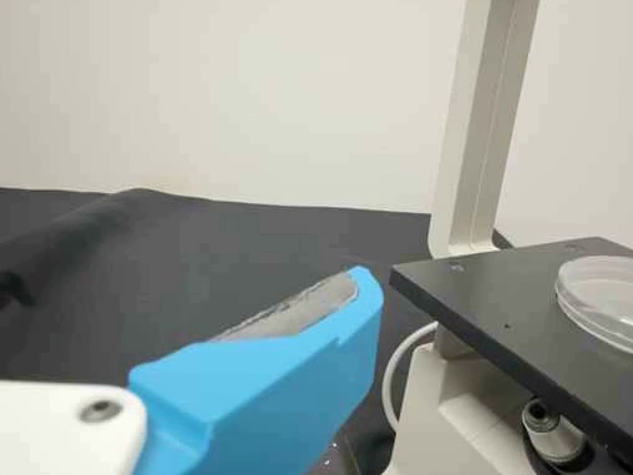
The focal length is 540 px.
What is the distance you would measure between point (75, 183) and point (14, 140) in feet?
0.39

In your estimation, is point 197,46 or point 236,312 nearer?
point 236,312

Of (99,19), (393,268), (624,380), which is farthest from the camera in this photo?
(99,19)

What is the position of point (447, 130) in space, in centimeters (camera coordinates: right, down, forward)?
(8.8, -7.2, 36.5)

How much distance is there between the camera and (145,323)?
1.788 feet

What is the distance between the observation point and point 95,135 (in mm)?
889

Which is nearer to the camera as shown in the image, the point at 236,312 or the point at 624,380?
the point at 624,380

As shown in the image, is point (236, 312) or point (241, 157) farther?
point (241, 157)

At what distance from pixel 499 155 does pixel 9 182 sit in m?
0.86

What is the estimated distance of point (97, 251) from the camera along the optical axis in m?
0.69

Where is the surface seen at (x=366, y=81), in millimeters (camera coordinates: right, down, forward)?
(80, -248, 853)

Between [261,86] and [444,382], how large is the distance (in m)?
0.65

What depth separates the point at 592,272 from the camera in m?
0.29

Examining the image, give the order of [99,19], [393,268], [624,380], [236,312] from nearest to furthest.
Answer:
[624,380]
[393,268]
[236,312]
[99,19]

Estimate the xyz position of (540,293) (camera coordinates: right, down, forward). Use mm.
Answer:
(119, 30, 297)

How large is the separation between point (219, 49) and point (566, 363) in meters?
0.74

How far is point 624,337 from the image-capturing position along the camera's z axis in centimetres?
24.7

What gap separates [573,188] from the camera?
0.89 m

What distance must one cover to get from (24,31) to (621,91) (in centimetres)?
92.0

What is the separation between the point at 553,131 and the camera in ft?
2.80

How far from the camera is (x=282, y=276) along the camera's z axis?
2.218 feet

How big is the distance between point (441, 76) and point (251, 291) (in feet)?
1.56

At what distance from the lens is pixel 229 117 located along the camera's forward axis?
875mm
